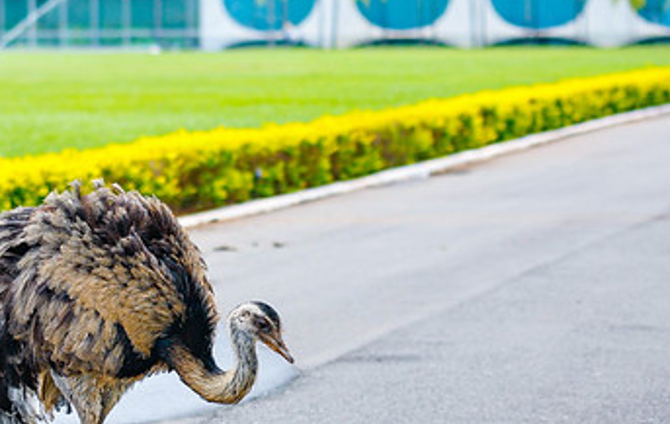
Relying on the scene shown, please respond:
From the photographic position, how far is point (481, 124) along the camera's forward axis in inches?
1098

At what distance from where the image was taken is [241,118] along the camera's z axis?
33.4 metres

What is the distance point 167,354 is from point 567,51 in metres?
73.4

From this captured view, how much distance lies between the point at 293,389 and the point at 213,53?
220 feet

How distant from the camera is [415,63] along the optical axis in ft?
206

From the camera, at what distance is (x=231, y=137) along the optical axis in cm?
1998

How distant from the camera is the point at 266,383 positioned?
10331 mm

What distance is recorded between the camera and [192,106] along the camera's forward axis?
37.1 metres

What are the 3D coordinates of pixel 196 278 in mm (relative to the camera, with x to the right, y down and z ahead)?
(-507, 243, 6539)

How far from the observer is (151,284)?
21.0 feet

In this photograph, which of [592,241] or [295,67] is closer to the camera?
[592,241]

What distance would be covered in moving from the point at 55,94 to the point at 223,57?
2854 centimetres

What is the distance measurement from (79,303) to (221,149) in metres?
13.2

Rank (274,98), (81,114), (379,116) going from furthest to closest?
(274,98) → (81,114) → (379,116)

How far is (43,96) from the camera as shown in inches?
1584

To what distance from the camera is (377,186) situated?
73.4ft

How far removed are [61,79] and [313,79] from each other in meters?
7.07

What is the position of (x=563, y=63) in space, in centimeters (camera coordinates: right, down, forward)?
(778, -507, 6210)

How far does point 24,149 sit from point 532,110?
9024 millimetres

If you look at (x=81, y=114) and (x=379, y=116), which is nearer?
(x=379, y=116)

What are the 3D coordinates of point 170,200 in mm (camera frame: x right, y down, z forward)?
(-1702, -122, 18532)

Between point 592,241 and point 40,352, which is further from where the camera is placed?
point 592,241

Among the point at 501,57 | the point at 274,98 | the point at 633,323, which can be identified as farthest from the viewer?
the point at 501,57
